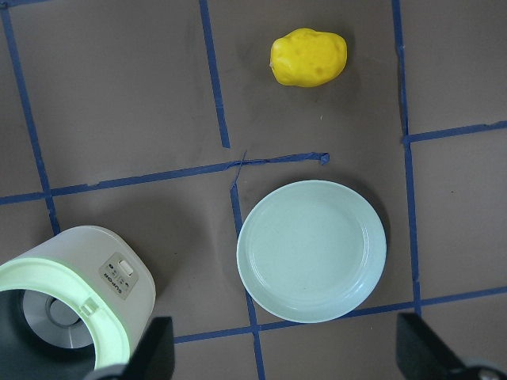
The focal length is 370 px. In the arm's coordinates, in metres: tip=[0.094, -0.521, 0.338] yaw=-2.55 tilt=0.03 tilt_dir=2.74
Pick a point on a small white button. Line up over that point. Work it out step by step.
Small white button: pixel (125, 267)
Spot straight below the gripper: (260, 205)
Gap right in the picture ≈ -0.160 m
Gap up in the picture ≈ -0.060 m
Picture right, in the arm's axes = (cos(yaw), sin(yaw)) = (cos(-2.55), sin(-2.55)) = (-0.830, -0.558)
Picture up, in the arm's axes = (-sin(yaw), cos(yaw)) = (0.558, -0.830)
Move = gap right × picture right + gap up × picture up = -0.160 × (-0.830, -0.558) + (-0.060) × (0.558, -0.830) = (0.099, 0.139) m
Target = tip + move = (0.094, -0.521) + (0.099, 0.139) = (0.193, -0.382) m
Distance to move = √(0.099² + 0.139²) = 0.171 m
Lined up already (within 0.02 m)? 0.171 ≥ 0.02, so no
